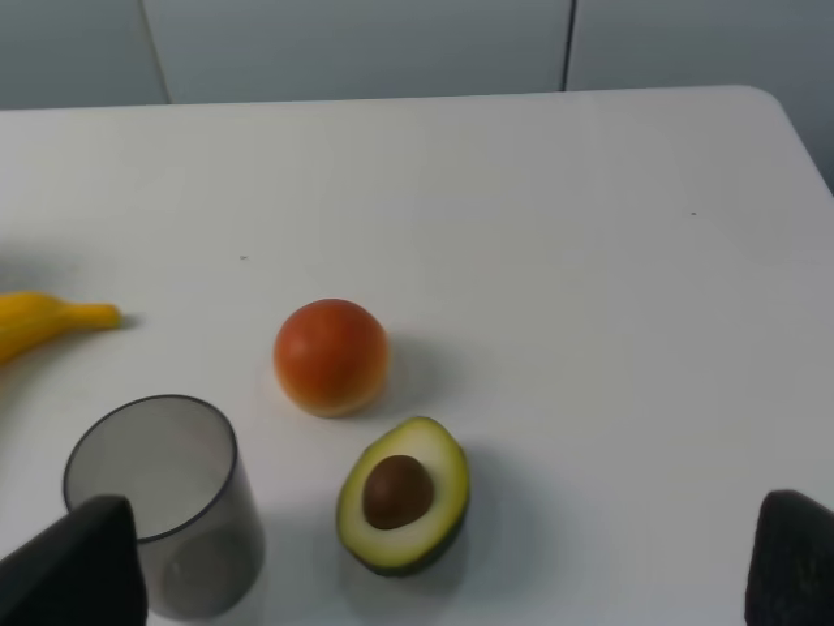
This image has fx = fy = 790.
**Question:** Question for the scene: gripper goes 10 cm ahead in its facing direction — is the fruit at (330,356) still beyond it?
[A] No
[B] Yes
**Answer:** [B]

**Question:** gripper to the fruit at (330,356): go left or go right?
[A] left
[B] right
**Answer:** [A]

